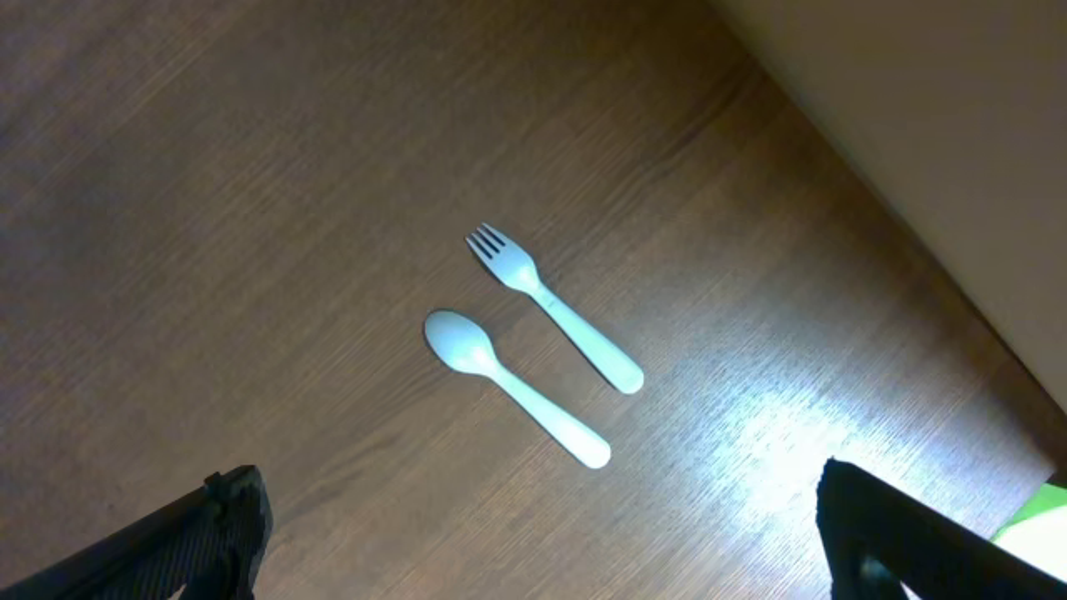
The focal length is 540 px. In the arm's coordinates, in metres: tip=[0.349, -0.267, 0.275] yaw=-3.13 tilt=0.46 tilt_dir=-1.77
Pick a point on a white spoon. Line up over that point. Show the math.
White spoon: pixel (460, 344)
Spot straight below the gripper: (487, 357)
Error right in the picture ≈ -0.018 m
Error up in the picture ≈ 0.009 m
Picture right, in the arm's axes = (cos(yaw), sin(yaw)) = (cos(-3.13), sin(-3.13)) = (-1.000, -0.012)
Picture up, in the arm's axes = (-sin(yaw), cos(yaw)) = (0.012, -1.000)
Move = error right × picture right + error up × picture up = -0.018 × (-1.000, -0.012) + 0.009 × (0.012, -1.000) = (0.018, -0.009) m
Goal = tip + move = (0.349, -0.267) + (0.018, -0.009) = (0.367, -0.276) m
Length of the move = √(0.018² + (-0.009)²) = 0.02012 m
Lined up before the move (within 0.02 m)? 0.02012 ≥ 0.02, so no
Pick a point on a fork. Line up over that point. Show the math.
Fork: pixel (505, 259)
Spot straight below the gripper: (487, 357)
Error right in the picture ≈ 0.012 m
Error up in the picture ≈ 0.068 m
Picture right, in the arm's axes = (cos(yaw), sin(yaw)) = (cos(-3.13), sin(-3.13)) = (-1.000, -0.012)
Picture up, in the arm's axes = (-sin(yaw), cos(yaw)) = (0.012, -1.000)
Move = error right × picture right + error up × picture up = 0.012 × (-1.000, -0.012) + 0.068 × (0.012, -1.000) = (-0.011, -0.068) m
Goal = tip + move = (0.349, -0.267) + (-0.011, -0.068) = (0.338, -0.335) m
Length of the move = √((-0.011)² + (-0.068)²) = 0.069 m
Lined up before the move (within 0.02 m)? 0.069 ≥ 0.02, so no
